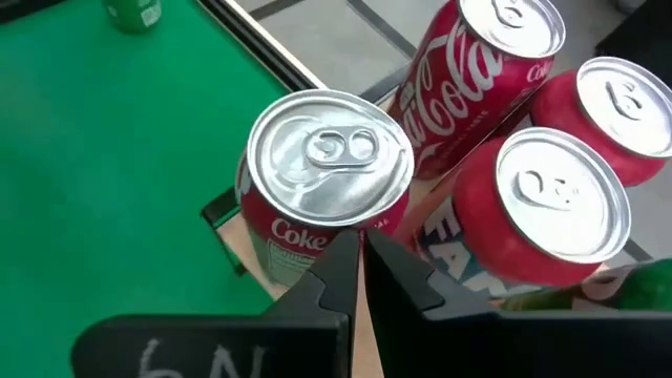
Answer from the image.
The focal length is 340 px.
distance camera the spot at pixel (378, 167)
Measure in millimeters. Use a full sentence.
The range from the camera to the spot at pixel (378, 167) is 115 millimeters.
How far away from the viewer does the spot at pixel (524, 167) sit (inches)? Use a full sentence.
The distance between the lens and the spot at pixel (524, 167) is 5.0 inches.
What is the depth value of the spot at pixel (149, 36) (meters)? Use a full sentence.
The depth of the spot at pixel (149, 36) is 0.452 meters.
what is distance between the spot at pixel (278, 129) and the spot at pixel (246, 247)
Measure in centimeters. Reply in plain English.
Straight-line distance, the spot at pixel (278, 129) to the spot at pixel (246, 247): 12.0 centimeters.
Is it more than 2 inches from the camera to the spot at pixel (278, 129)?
yes
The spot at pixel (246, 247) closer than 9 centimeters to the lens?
no
